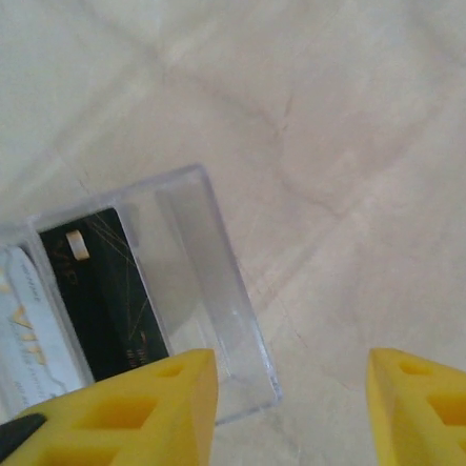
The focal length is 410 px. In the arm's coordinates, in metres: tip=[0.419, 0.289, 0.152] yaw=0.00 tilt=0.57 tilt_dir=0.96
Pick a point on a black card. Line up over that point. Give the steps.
Black card: pixel (99, 282)
Going straight down, the gripper lands at: (202, 282)
Offset right in the picture ≈ -0.047 m
Offset up in the picture ≈ 0.009 m
Picture right, in the arm's axes = (cos(yaw), sin(yaw)) = (cos(0.00), sin(0.00)) = (1.000, 0.000)
Picture up, in the arm's axes = (-sin(yaw), cos(yaw)) = (0.000, 1.000)
Move = offset right × picture right + offset up × picture up = -0.047 × (1.000, 0.000) + 0.009 × (0.000, 1.000) = (-0.047, 0.009) m
Target = tip + move = (0.419, 0.289) + (-0.047, 0.009) = (0.372, 0.298) m
Length of the move = √((-0.047)² + 0.009²) = 0.048 m
Lined up before moving (within 0.02 m)? 0.048 ≥ 0.02, so no
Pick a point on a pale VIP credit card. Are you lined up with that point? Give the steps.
Pale VIP credit card: pixel (8, 310)
Going straight down, the gripper lands at: (202, 282)
Offset right in the picture ≈ -0.084 m
Offset up in the picture ≈ -0.004 m
Picture right, in the arm's axes = (cos(yaw), sin(yaw)) = (cos(0.00), sin(0.00)) = (1.000, 0.000)
Picture up, in the arm's axes = (-sin(yaw), cos(yaw)) = (0.000, 1.000)
Move = offset right × picture right + offset up × picture up = -0.084 × (1.000, 0.000) + (-0.004) × (0.000, 1.000) = (-0.084, -0.004) m
Target = tip + move = (0.419, 0.289) + (-0.084, -0.004) = (0.335, 0.285) m
Length of the move = √((-0.084)² + (-0.004)²) = 0.084 m
Lined up (within 0.02 m)? 0.084 ≥ 0.02, so no
